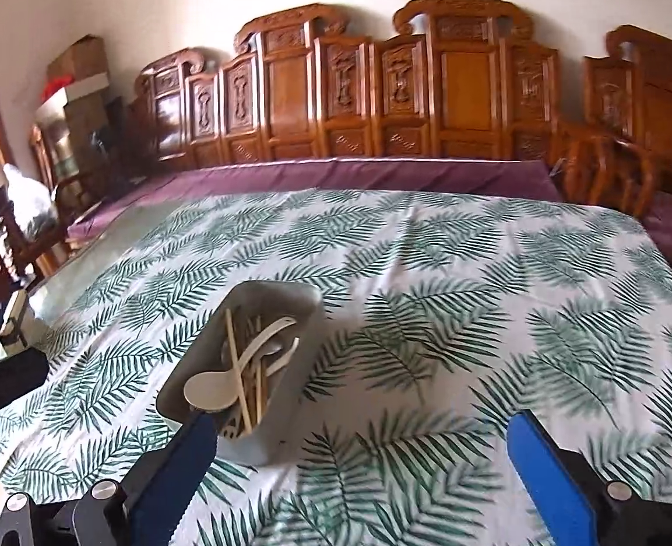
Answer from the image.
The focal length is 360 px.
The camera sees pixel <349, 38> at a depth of 1.2 metres.
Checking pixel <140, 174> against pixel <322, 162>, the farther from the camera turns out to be pixel <140, 174>.
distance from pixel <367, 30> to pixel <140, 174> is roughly 1.4 metres
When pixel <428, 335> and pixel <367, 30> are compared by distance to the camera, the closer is pixel <428, 335>.
